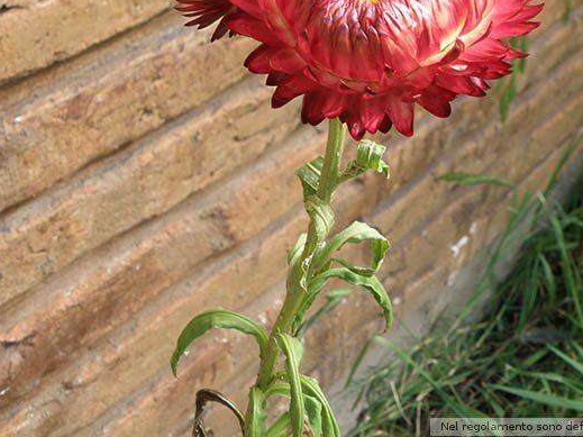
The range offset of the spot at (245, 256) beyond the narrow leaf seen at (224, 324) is 11 centimeters.
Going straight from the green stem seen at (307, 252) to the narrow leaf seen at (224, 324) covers 4 centimeters.
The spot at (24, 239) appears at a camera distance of 38 centimeters.
